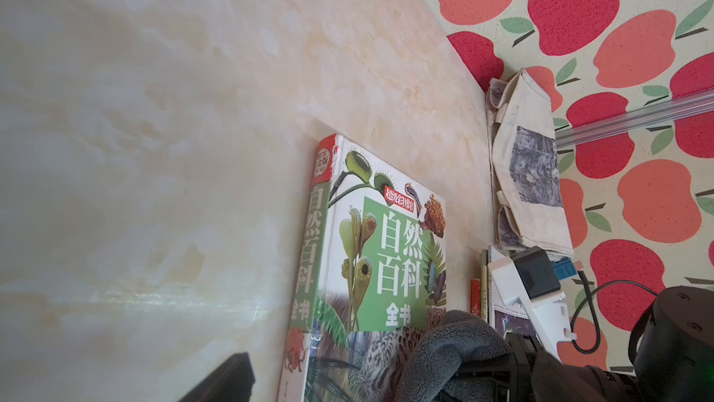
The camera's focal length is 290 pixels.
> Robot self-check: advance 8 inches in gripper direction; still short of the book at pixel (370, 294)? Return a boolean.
false
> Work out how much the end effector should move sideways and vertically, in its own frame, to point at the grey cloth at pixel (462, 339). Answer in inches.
The gripper should go 2 inches to the right and 5 inches down.
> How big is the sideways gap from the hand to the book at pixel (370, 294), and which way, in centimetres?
Best guess: 2 centimetres to the left.
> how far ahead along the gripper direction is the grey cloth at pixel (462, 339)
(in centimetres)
Roughly 10 centimetres.
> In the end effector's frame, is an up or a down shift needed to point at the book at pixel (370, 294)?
For pointing at the book at pixel (370, 294), the required vertical shift in the gripper's own frame is down.
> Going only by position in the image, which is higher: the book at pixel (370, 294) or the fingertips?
The book at pixel (370, 294) is higher in the image.
